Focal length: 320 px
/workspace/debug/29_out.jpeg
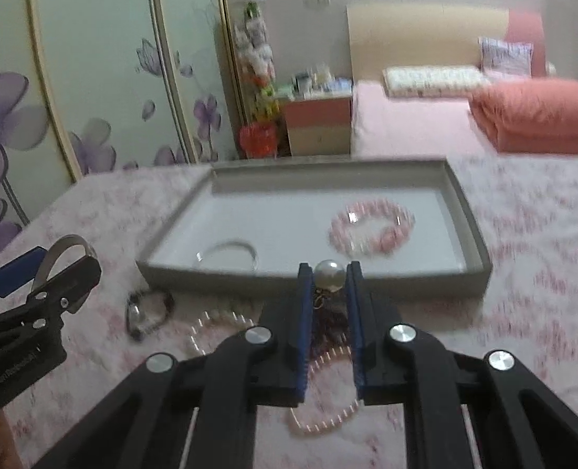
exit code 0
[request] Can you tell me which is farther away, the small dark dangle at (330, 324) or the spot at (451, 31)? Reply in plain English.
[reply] Of the two, the small dark dangle at (330, 324) and the spot at (451, 31), the farther is the spot at (451, 31).
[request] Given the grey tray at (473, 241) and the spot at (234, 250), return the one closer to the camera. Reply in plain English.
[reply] Of the grey tray at (473, 241) and the spot at (234, 250), nearest the camera position is the grey tray at (473, 241).
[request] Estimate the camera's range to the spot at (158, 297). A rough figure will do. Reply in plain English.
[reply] The camera is separated from the spot at (158, 297) by 311 millimetres.
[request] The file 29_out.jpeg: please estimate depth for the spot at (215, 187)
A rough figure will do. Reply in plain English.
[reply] The estimated depth of the spot at (215, 187) from the camera is 461 millimetres.
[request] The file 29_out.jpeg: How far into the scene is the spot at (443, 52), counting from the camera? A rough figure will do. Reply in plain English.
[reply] From the lens, the spot at (443, 52) is about 1768 millimetres away.
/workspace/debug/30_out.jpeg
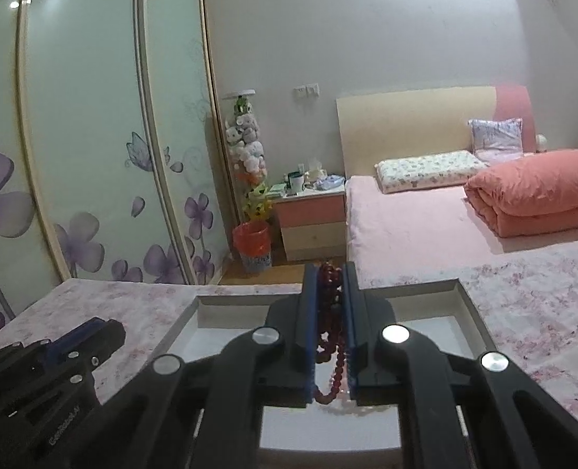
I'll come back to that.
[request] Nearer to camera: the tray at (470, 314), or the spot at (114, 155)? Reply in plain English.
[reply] Of the tray at (470, 314) and the spot at (114, 155), the one in front from the camera's view is the tray at (470, 314).
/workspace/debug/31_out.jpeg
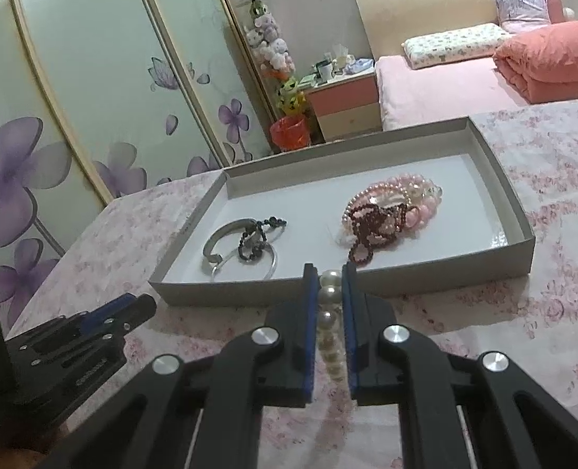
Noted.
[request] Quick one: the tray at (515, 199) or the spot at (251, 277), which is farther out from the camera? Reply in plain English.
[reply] Looking at the spot at (251, 277) and the tray at (515, 199), the one further back is the spot at (251, 277).
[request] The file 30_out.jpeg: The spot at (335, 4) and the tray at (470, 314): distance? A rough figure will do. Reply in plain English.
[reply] The distance of the spot at (335, 4) from the tray at (470, 314) is about 2335 millimetres.
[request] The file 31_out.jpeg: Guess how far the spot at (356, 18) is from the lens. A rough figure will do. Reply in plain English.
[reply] The range from the camera to the spot at (356, 18) is 1810 millimetres.
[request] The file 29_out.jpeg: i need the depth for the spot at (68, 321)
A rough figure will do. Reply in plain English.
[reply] Looking through the camera, the spot at (68, 321) is about 294 millimetres away.
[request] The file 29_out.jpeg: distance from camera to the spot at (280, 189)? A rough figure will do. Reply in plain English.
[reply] The image puts the spot at (280, 189) at a depth of 438 millimetres.
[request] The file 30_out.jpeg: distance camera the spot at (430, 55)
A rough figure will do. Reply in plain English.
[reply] The spot at (430, 55) has a depth from the camera of 1871 millimetres.
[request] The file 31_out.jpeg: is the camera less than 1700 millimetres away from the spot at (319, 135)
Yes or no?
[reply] no
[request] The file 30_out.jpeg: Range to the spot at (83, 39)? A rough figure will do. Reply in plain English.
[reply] The z-distance from the camera to the spot at (83, 39) is 965 millimetres.
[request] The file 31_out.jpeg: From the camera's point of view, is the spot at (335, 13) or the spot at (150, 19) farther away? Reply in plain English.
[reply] For the spot at (150, 19) versus the spot at (335, 13), the deeper object is the spot at (335, 13).
